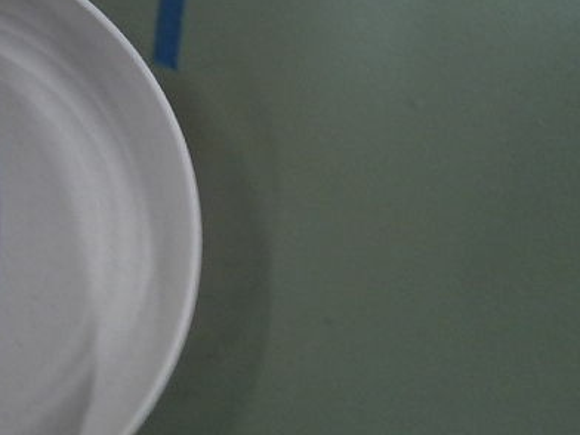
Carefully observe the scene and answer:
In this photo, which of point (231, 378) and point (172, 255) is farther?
point (231, 378)

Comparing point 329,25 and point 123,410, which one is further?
point 329,25

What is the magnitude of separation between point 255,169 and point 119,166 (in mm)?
52

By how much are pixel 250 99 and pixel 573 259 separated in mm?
145

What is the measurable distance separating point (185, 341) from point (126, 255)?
41 millimetres

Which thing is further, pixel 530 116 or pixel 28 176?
pixel 530 116

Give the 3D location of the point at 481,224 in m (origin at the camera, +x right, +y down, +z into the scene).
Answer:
(0.077, 0.003, 0.282)

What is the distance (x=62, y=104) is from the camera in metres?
0.257

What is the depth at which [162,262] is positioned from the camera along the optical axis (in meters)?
0.252

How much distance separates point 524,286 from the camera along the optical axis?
282 mm

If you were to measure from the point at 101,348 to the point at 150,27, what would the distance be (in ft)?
0.410

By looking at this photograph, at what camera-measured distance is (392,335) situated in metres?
0.276

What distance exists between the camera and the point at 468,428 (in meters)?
0.278

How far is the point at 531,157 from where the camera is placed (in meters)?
0.284

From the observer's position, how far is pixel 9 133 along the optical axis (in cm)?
25.7

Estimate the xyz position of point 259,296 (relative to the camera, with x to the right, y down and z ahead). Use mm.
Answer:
(-12, 31, 270)

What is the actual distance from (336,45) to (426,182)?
65 mm

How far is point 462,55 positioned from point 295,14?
2.71 inches

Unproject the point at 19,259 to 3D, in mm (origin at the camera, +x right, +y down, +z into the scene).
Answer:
(-103, 16, 257)

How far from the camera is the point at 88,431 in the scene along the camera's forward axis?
25.1cm

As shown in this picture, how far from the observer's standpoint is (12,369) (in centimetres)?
25.6
